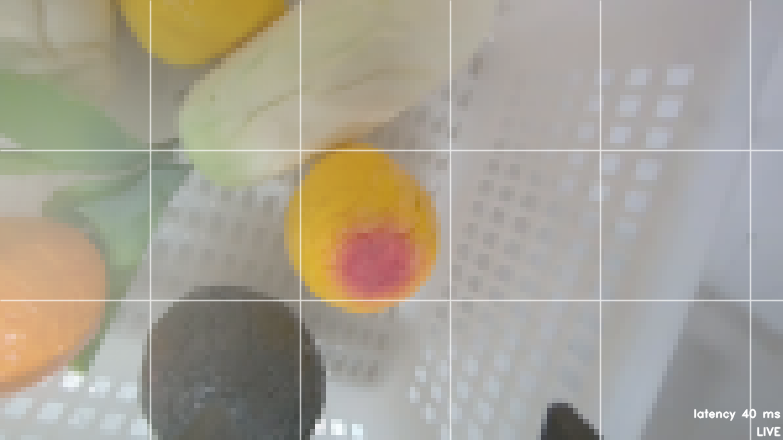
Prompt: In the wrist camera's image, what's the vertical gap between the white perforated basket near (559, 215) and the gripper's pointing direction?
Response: up 1.1 centimeters

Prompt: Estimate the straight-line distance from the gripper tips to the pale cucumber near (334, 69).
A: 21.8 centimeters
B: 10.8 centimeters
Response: B

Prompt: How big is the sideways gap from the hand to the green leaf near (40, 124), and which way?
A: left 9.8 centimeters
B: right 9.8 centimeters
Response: A

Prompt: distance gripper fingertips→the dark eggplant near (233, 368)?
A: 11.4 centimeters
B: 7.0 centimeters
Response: B

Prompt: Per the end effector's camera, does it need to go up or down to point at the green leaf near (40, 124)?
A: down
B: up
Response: B

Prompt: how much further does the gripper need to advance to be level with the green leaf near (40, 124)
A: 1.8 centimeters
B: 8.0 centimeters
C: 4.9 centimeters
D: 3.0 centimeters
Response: C

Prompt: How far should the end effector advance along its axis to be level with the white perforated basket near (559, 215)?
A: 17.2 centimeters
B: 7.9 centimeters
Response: B

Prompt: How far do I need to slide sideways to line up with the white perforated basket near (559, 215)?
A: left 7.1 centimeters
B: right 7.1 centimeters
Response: B

